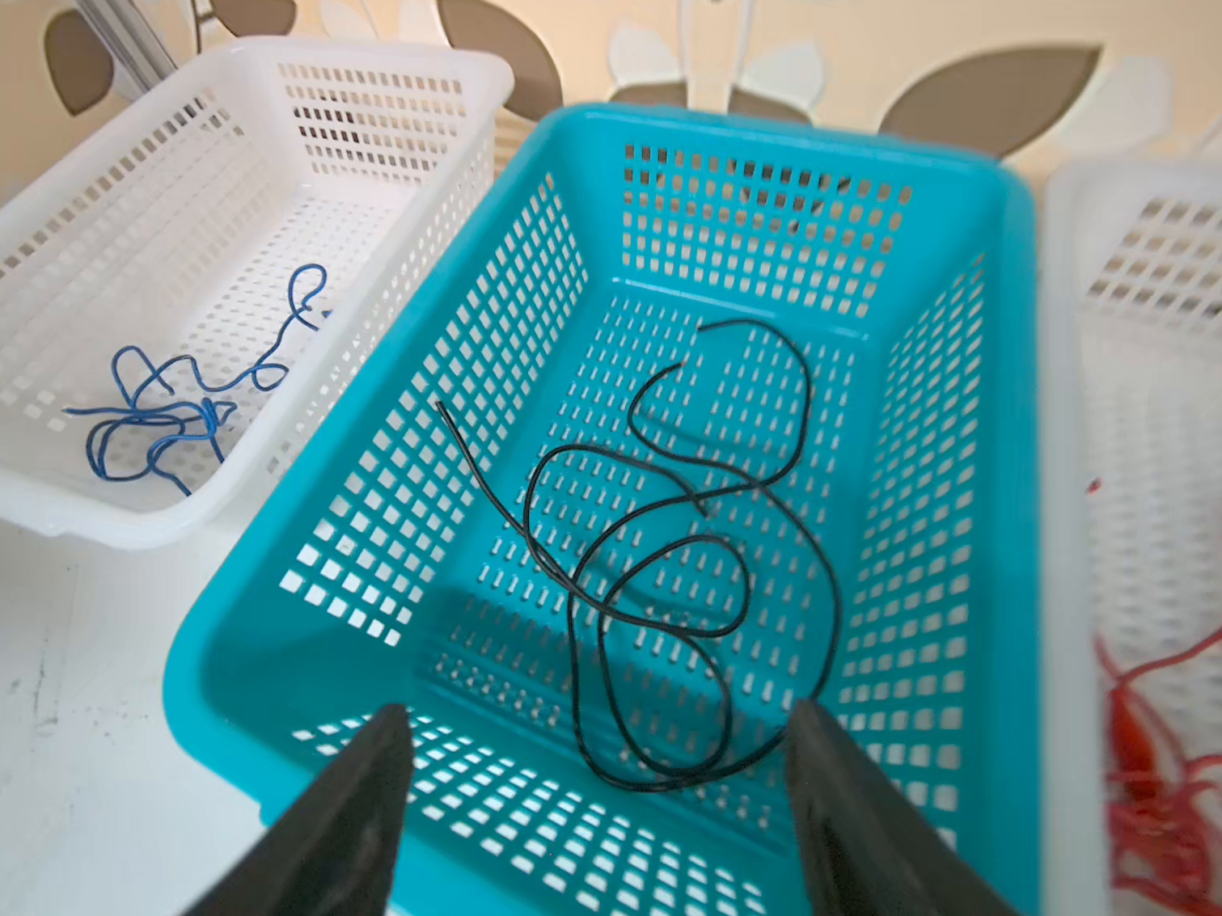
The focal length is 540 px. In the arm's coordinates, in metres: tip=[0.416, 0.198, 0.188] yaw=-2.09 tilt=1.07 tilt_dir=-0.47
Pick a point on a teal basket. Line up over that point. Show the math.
Teal basket: at (653, 224)
Where the gripper would land: (628, 793)
Gap right in the image ≈ 0.024 m
Gap up in the image ≈ 0.296 m
Image right, in the arm's axes = (cos(yaw), sin(yaw)) = (cos(-2.09), sin(-2.09)) = (-0.496, -0.868)
Image up, in the arm's axes = (-sin(yaw), cos(yaw)) = (0.868, -0.496)
Move = gap right * image right + gap up * image up = 0.024 * (-0.496, -0.868) + 0.296 * (0.868, -0.496) = (0.245, -0.168) m
Goal = tip + move = (0.416, 0.198) + (0.245, -0.168) = (0.661, 0.030) m
Length of the move = sqrt(0.245^2 + (-0.168)^2) = 0.297 m
Lined up before moving (within 0.02 m)? 0.297 >= 0.02, so no
